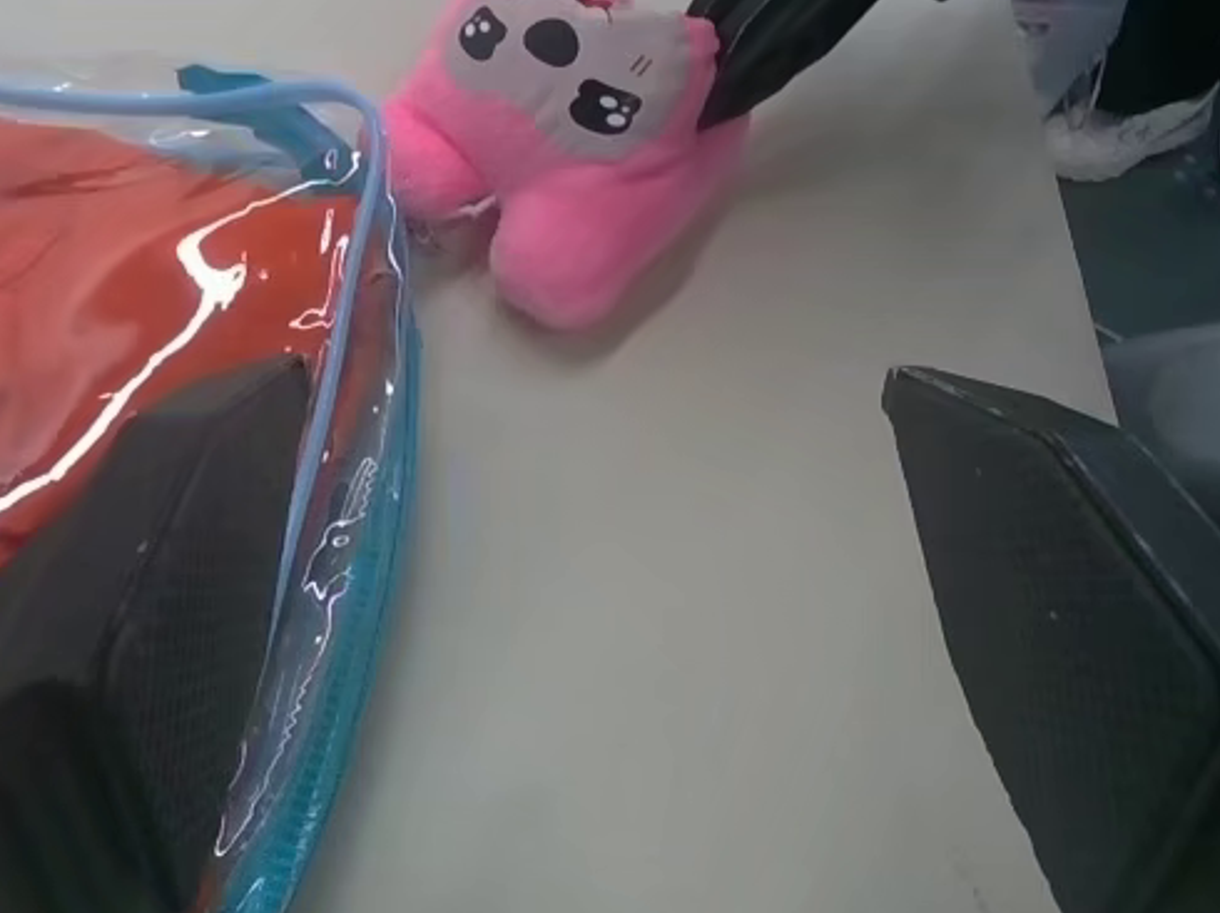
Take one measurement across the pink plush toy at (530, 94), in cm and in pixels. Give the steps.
Actual size ≈ 8.3 cm
Opposite edges: (444, 19), (682, 227)
Size in the image = √((682 − 444)² + (227 − 19)²) = 316 px
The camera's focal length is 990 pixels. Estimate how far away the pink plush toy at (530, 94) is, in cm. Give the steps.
Distance from the camera = focal length × actual size / size in the image = 990 × 8.3 / 316 = 26.0 cm
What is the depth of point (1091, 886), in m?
0.066
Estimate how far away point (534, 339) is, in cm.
25.0
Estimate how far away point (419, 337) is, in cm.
24.7
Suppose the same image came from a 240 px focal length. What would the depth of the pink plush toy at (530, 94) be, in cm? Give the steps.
Distance from the camera = focal length × actual size / size in the image = 240 × 8.3 / 316 = 6.3 cm
